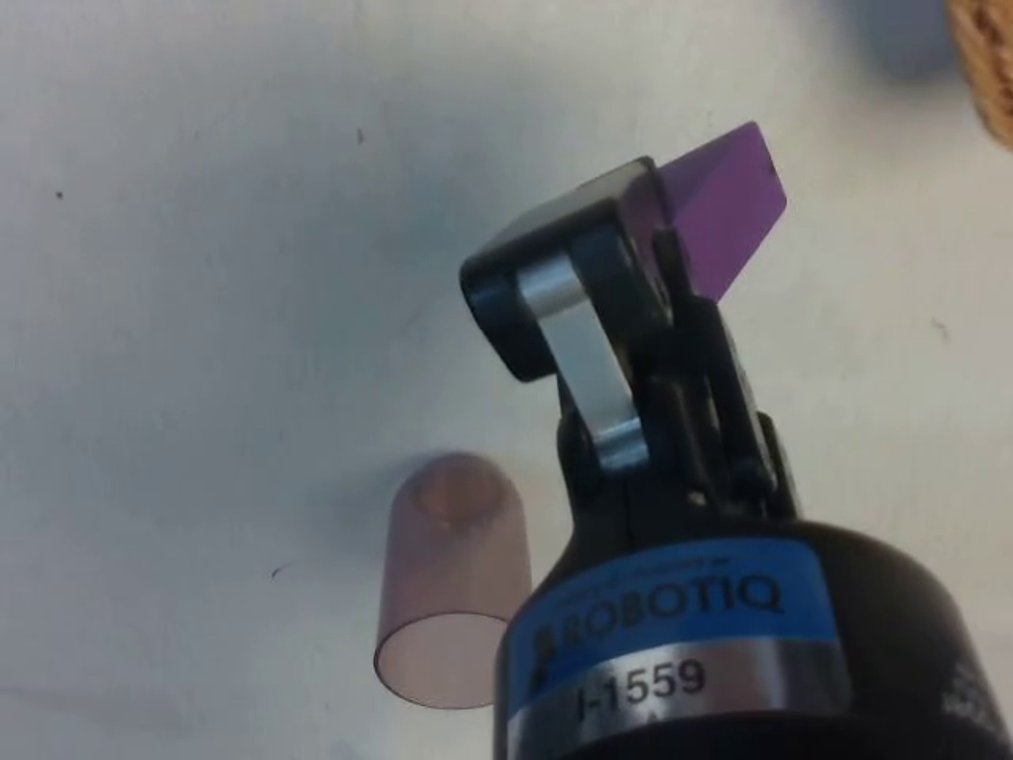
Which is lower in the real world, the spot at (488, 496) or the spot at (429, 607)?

the spot at (488, 496)

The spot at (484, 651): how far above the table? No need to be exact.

10 cm

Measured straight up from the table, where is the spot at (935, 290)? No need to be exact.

0 cm

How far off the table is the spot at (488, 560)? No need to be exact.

7 cm

